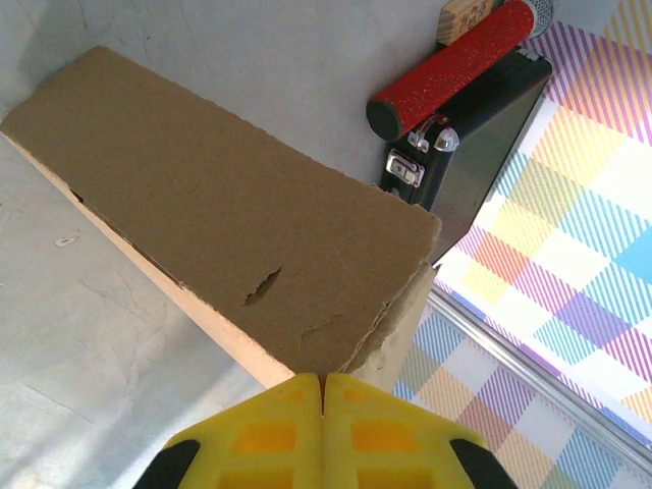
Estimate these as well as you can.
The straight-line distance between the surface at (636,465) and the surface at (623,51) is 73.6 cm.
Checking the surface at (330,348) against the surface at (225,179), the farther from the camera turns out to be the surface at (225,179).
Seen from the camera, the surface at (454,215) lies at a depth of 50.8 cm.
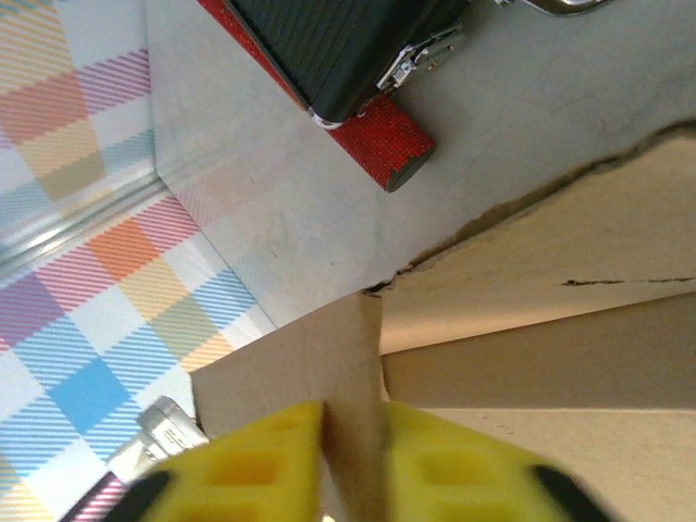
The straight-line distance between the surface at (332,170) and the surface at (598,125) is 20.3 cm.
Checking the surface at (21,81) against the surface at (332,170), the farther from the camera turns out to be the surface at (21,81).
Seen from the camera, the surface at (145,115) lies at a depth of 59.4 cm.
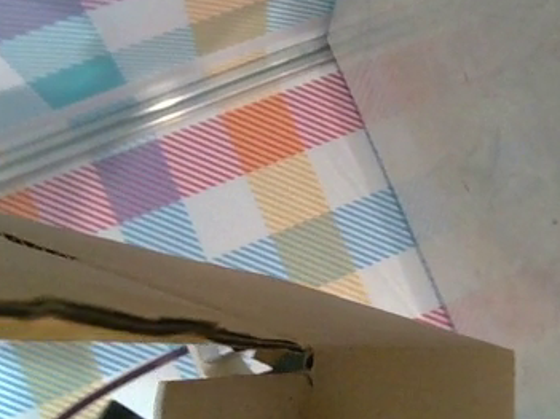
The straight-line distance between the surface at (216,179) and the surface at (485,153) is 42.4 cm.
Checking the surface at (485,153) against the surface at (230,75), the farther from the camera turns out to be the surface at (230,75).
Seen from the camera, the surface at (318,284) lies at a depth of 81.6 cm.
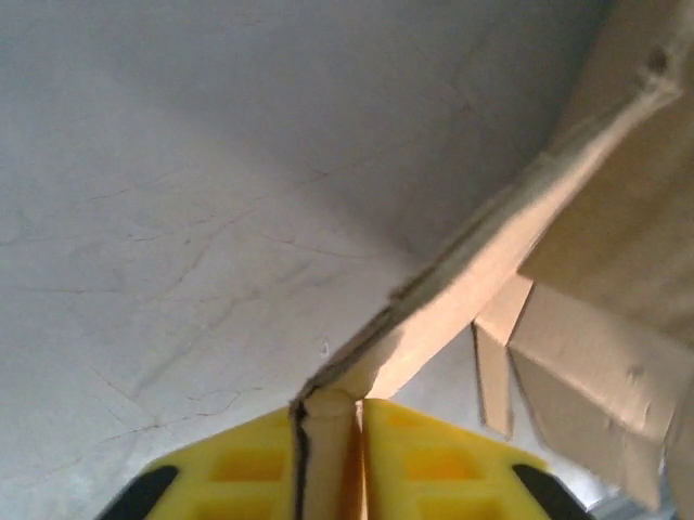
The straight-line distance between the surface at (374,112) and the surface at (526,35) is 11.4 cm.
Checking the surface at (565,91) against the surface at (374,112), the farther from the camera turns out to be the surface at (565,91).
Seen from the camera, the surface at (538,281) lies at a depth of 25.5 cm.
